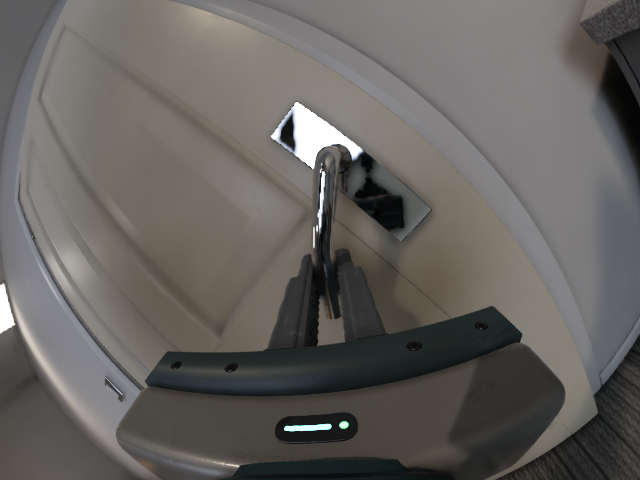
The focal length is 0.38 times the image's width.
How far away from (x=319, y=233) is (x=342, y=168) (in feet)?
0.220

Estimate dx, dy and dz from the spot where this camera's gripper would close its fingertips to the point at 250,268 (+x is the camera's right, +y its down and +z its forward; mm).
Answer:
(-83, 11, 54)

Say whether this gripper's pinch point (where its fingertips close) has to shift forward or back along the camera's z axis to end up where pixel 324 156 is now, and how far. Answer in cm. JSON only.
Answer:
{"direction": "back", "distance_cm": 6.6}

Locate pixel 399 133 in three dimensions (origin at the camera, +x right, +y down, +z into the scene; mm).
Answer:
(66, -88, 182)

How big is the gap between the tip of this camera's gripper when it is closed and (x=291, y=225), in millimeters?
58

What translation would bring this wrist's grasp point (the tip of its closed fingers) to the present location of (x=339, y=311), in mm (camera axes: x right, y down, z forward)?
(8, 33, -31)

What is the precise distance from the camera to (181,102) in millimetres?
206

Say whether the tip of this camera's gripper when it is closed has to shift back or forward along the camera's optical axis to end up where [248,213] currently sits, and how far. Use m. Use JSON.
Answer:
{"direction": "forward", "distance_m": 0.027}

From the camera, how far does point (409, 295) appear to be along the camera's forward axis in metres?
0.224

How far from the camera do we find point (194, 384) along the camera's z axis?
0.201 ft

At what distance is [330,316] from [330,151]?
0.116 meters

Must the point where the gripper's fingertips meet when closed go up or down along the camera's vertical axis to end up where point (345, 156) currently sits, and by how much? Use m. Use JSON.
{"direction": "up", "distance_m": 0.086}

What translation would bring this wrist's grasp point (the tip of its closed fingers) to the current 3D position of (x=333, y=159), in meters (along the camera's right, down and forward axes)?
(0.002, -0.069, -0.065)

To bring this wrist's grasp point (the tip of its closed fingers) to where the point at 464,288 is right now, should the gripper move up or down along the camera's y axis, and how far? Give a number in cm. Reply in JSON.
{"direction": "down", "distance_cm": 2.8}

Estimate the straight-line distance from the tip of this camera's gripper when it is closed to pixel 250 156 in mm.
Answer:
122

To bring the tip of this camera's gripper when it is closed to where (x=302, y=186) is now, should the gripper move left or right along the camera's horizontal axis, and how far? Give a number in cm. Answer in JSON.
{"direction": "left", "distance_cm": 2.2}

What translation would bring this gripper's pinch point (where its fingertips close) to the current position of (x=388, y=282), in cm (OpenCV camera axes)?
(5.9, 2.0, 1.7)

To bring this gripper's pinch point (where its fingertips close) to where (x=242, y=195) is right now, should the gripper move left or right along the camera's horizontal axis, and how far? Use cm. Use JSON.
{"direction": "left", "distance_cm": 8.4}

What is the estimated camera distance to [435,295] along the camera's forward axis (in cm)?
21.9
